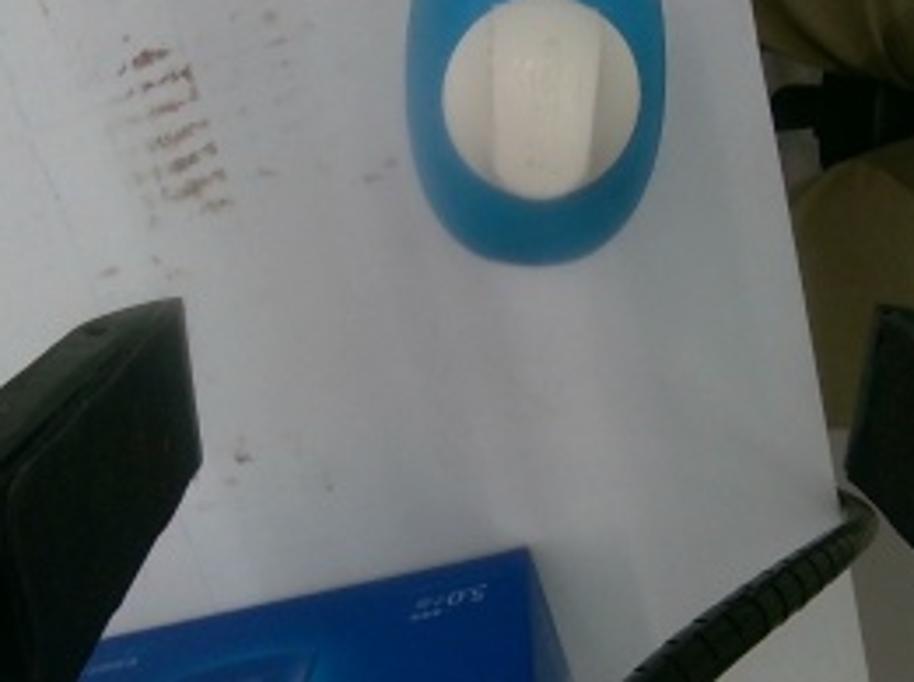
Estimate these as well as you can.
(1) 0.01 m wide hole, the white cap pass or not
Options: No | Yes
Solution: No
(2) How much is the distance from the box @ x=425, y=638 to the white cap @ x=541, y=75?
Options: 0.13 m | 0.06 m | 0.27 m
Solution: 0.27 m
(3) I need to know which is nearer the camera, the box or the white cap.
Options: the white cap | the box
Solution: the white cap
